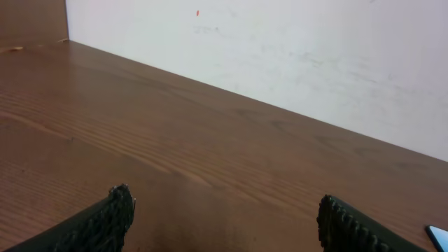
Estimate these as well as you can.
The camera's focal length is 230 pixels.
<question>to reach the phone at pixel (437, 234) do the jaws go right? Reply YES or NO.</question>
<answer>YES</answer>
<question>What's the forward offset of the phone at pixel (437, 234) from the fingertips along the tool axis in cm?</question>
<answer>Around 17.1 centimetres forward.</answer>
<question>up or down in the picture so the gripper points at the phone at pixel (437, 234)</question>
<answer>Shift down.</answer>
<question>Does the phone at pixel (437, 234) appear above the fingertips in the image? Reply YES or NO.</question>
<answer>NO.</answer>
